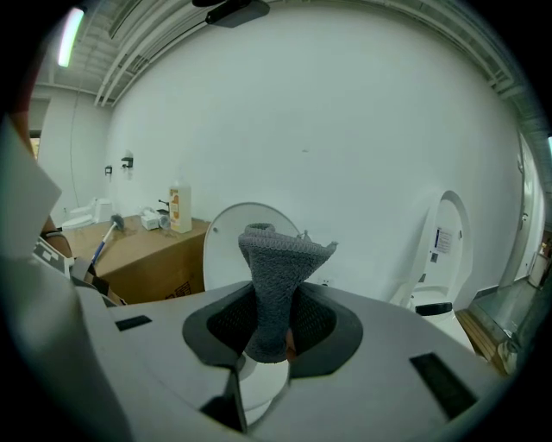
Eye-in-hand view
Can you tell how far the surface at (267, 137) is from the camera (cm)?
53.7 centimetres
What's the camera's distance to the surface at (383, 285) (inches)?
20.3 inches
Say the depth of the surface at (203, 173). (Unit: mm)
644 millimetres
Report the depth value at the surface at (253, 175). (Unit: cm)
58.1 centimetres
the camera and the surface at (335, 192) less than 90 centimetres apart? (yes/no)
yes
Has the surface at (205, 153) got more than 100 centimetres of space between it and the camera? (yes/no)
no
